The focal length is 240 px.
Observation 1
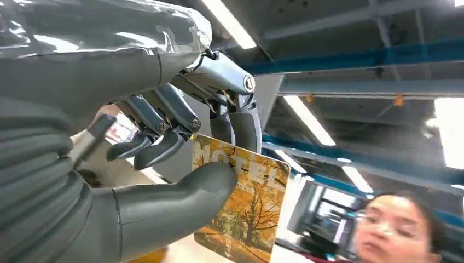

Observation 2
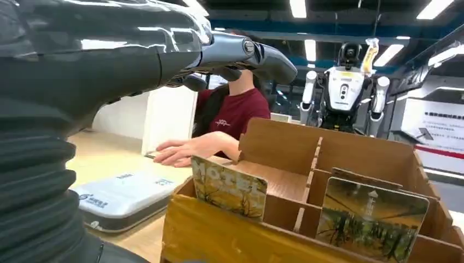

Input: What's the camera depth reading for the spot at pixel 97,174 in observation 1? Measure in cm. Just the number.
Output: 113.6
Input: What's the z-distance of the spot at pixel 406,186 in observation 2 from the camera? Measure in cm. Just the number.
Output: 23.6
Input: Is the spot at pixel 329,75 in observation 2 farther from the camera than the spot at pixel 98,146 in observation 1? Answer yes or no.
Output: Yes
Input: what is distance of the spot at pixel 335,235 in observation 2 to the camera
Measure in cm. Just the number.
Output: 15.0
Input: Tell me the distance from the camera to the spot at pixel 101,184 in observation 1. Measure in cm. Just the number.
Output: 112.1
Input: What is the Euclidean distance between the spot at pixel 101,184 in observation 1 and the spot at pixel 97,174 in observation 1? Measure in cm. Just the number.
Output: 5.1
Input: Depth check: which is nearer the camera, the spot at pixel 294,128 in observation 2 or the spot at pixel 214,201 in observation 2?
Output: spot at pixel 214,201 in observation 2
